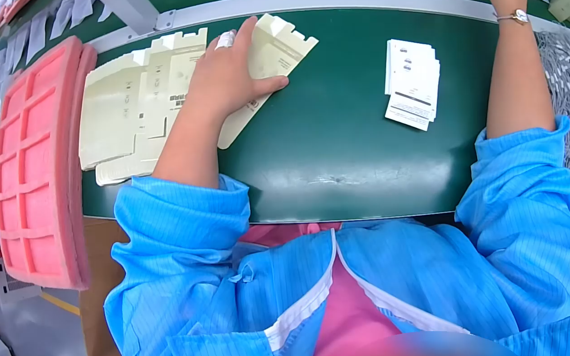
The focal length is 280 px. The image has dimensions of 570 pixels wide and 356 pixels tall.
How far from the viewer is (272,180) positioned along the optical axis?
1.148 feet

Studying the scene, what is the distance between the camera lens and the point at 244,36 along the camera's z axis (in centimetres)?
30.8

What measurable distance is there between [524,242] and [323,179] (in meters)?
0.235

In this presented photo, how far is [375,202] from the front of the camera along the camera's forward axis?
12.97 inches

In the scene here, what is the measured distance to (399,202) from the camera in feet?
1.067

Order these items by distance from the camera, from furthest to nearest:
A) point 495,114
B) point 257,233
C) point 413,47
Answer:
point 257,233, point 413,47, point 495,114

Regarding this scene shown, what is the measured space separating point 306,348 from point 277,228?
30.2 cm

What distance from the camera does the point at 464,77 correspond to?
0.308 meters

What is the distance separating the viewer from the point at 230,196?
0.291 metres

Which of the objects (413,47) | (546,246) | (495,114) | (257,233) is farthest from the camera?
(257,233)

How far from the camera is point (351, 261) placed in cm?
26.2

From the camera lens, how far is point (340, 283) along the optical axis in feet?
0.859

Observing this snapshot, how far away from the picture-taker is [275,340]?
0.161m

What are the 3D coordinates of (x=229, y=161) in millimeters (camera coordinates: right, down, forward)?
(-72, -20, 357)

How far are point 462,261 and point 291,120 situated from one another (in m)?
0.252

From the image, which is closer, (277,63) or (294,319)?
(294,319)

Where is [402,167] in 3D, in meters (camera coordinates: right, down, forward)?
(0.143, -0.012, 0.321)

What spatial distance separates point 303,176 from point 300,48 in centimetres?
17.4

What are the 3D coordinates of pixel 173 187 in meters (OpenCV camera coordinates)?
(-0.115, 0.010, 0.270)

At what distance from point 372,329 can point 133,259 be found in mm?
257

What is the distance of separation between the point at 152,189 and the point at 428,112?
1.102 ft

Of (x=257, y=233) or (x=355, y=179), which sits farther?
(x=257, y=233)
